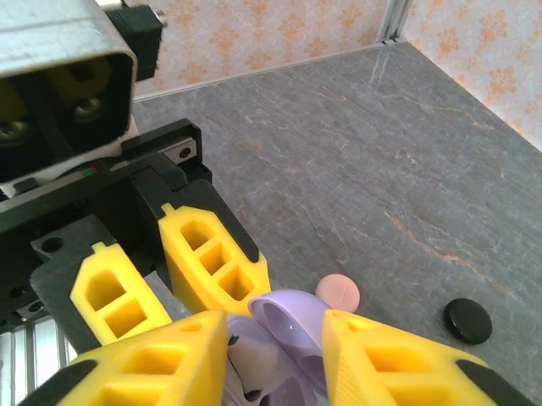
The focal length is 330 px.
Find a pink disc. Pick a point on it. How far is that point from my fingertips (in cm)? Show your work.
Where the fingertips would meet: pixel (275, 324), depth ≈ 9.3 cm
Pink disc: pixel (337, 293), depth ≈ 36.6 cm
Forward = object depth - fingertip depth = 36.6 - 9.3 = 27.3 cm
Right of the fingertips ≈ 6.9 cm
Down from the fingertips ≈ 6.9 cm
Distance = √(forward² + right² + down²) = √(27.3² + 6.9² + 6.9²) = 29.0 cm
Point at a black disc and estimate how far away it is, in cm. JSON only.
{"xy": [468, 320], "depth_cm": 35.6}
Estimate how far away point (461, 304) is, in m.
0.37
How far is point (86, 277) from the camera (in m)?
0.10
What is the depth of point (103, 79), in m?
0.08
